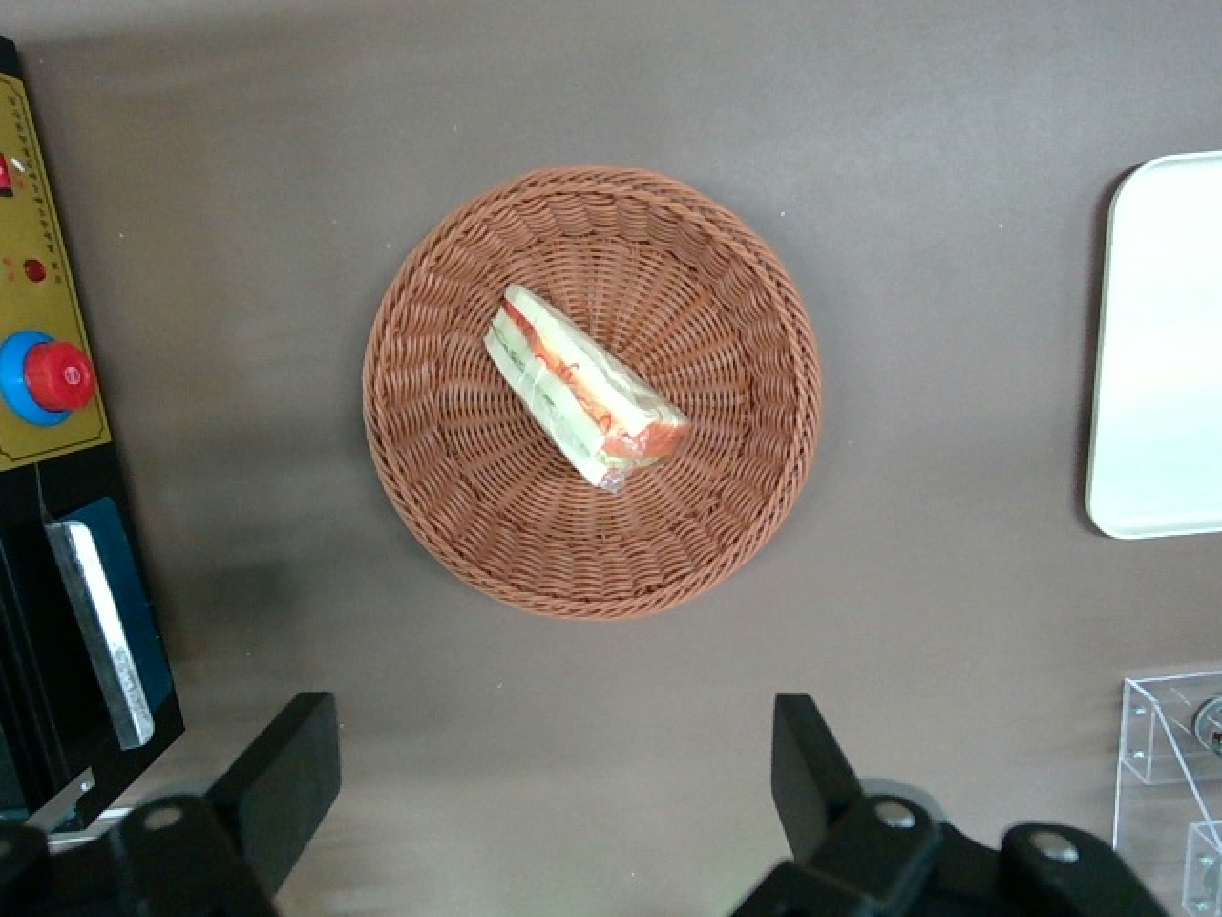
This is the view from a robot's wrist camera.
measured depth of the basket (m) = 0.491
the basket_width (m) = 0.292
